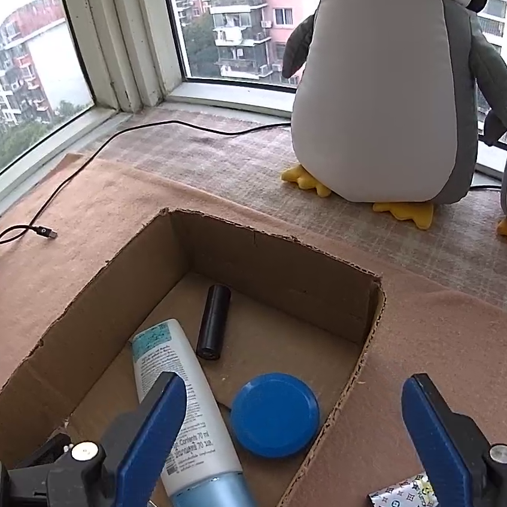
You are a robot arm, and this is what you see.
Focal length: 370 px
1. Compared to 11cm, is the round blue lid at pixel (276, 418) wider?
No
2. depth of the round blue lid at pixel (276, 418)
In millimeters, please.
194mm
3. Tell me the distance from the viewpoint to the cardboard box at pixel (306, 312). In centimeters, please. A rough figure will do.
25cm
